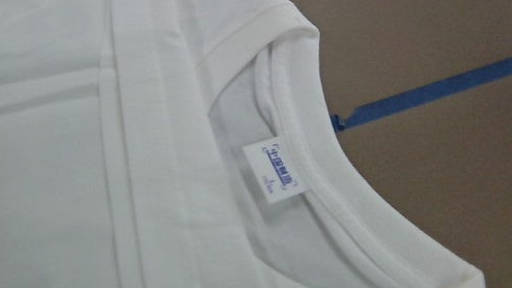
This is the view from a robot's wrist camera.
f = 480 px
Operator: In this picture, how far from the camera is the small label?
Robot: around 0.240 metres
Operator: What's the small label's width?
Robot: around 0.020 metres
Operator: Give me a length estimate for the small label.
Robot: around 0.030 metres
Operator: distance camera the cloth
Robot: around 0.276 metres
